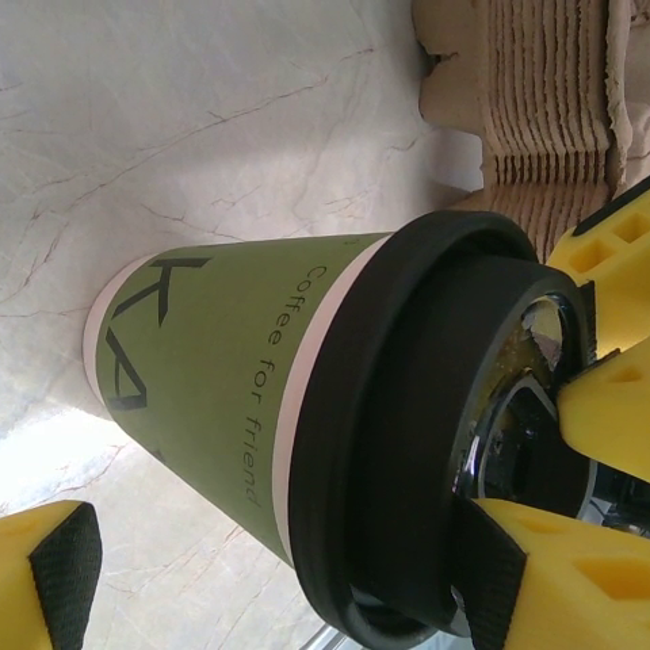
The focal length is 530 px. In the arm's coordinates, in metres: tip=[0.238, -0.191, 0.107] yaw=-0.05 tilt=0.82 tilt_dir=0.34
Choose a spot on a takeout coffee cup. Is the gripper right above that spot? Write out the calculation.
Takeout coffee cup: at (224, 366)
Spot straight below the gripper: (274, 528)
Gap right in the picture ≈ 0.004 m
Gap up in the picture ≈ 0.025 m
Picture right, in the arm's axes = (cos(yaw), sin(yaw)) = (cos(-0.05), sin(-0.05)) = (0.999, -0.050)
Picture up, in the arm's axes = (-sin(yaw), cos(yaw)) = (0.050, 0.999)
Move = gap right × picture right + gap up × picture up = 0.004 × (0.999, -0.050) + 0.025 × (0.050, 0.999) = (0.005, 0.025) m
Target = tip + move = (0.238, -0.191) + (0.005, 0.025) = (0.243, -0.166) m
Length of the move = √(0.005² + 0.025²) = 0.025 m
Lined up (within 0.02 m)? 0.025 ≥ 0.02, so no
